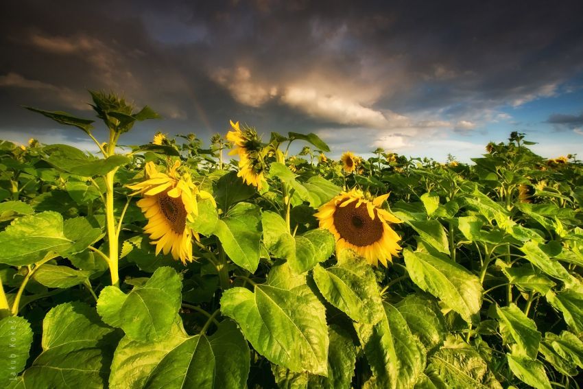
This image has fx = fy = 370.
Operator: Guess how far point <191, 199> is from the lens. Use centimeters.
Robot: 76.3 centimetres
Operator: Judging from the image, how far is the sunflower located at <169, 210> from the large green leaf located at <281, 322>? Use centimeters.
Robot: 36.8 centimetres
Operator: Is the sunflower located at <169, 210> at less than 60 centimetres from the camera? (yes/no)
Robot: no
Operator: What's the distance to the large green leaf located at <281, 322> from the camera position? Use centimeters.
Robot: 74.5 centimetres
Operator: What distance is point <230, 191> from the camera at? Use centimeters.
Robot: 95.5 centimetres
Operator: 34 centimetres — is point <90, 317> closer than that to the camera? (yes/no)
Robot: no
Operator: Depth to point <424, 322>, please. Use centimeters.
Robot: 89.5 centimetres
